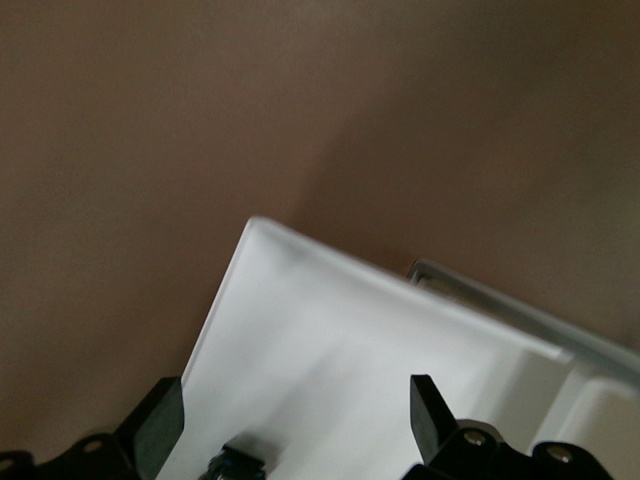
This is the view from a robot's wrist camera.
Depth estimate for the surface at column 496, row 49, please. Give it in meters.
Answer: 0.392 m
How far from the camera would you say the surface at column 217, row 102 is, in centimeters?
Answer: 35.4 cm
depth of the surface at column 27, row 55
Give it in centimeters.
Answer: 31.8 cm
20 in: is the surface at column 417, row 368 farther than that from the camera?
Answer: no
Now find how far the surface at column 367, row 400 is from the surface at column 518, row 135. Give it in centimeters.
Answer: 32.2 cm
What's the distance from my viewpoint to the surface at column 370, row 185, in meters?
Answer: 0.397 m
